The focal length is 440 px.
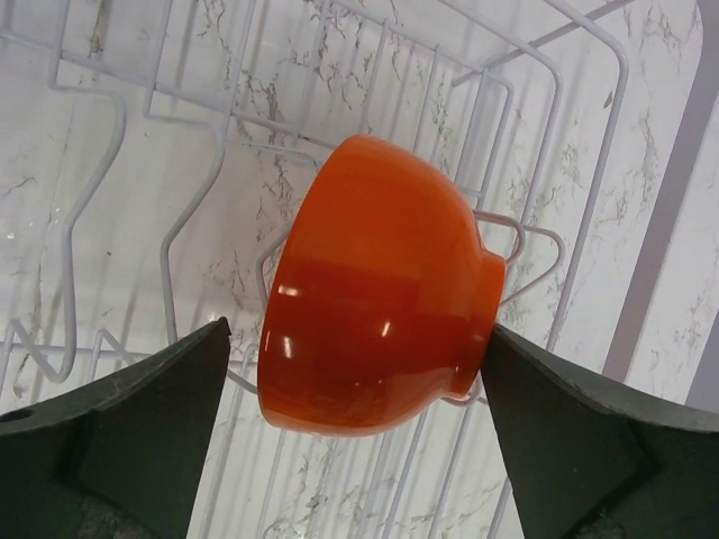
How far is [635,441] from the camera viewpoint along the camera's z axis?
0.07 meters

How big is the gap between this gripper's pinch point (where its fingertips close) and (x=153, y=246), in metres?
0.11

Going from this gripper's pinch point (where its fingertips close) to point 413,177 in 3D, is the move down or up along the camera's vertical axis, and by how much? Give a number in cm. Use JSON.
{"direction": "up", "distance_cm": 4.9}

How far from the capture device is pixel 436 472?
298 millimetres

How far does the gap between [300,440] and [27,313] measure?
0.15 m

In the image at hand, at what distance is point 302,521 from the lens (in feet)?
0.86

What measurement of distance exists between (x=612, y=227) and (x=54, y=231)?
0.35 meters

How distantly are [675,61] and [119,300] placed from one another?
1.302 feet

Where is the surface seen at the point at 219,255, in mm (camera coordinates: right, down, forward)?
(-67, -7, 212)

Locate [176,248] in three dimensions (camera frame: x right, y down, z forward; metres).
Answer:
(-0.084, -0.010, 0.204)

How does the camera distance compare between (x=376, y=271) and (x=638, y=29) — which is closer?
(x=376, y=271)

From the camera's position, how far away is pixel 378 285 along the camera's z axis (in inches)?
4.71

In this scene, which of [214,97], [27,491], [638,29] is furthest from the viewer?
[638,29]

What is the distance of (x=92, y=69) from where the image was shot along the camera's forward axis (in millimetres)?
177

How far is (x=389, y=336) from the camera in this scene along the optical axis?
121mm

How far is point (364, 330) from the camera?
0.12m

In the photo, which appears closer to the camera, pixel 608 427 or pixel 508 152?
pixel 608 427

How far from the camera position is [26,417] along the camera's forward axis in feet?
0.25

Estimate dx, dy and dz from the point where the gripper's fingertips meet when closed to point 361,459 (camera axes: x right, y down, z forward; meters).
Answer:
(0.004, 0.096, 0.121)

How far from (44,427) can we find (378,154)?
10.7cm

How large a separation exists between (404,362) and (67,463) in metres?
0.08

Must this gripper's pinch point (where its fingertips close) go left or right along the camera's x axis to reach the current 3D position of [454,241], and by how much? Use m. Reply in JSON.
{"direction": "right", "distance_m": 0.031}

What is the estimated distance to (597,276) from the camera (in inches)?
12.83

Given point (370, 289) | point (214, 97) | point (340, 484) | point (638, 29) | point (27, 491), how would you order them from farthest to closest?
point (638, 29), point (340, 484), point (214, 97), point (370, 289), point (27, 491)

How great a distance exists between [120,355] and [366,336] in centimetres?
14.1

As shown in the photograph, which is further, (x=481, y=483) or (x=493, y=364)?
(x=481, y=483)

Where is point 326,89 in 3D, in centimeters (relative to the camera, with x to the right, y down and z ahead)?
(-1.6, -9.0, 21.8)
